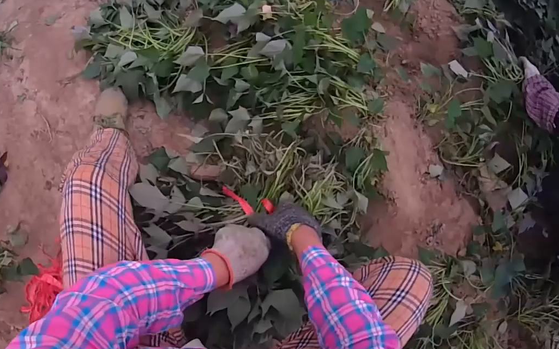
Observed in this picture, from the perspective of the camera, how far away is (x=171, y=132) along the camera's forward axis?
829 mm

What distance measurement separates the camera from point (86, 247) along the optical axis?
1.171ft

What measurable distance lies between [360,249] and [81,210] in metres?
0.658

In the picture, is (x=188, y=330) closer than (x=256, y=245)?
No

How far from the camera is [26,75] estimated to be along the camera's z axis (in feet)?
2.501

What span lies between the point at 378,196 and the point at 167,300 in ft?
1.953

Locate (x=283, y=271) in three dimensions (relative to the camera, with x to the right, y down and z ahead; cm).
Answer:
(1.2, 17.5, 59.2)

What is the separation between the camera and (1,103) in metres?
0.712

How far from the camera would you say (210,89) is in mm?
896

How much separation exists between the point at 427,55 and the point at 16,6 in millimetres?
1452

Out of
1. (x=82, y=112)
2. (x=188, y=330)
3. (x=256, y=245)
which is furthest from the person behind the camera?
(x=82, y=112)

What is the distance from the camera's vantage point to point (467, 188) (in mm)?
867

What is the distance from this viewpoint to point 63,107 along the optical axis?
0.756m

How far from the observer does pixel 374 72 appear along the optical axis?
31.20 inches

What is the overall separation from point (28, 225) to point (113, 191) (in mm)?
475

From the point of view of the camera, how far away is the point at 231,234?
0.521 metres

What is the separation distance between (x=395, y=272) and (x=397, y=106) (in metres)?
0.530

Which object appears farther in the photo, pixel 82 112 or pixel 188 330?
pixel 82 112

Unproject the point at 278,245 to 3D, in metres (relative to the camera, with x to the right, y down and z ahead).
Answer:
(0.000, 0.124, 0.576)

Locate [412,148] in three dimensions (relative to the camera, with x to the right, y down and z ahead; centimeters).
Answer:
(34.9, -6.1, 82.2)

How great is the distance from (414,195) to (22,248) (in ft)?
3.207

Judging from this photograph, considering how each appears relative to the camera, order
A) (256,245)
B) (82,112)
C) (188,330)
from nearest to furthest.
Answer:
(256,245) → (188,330) → (82,112)
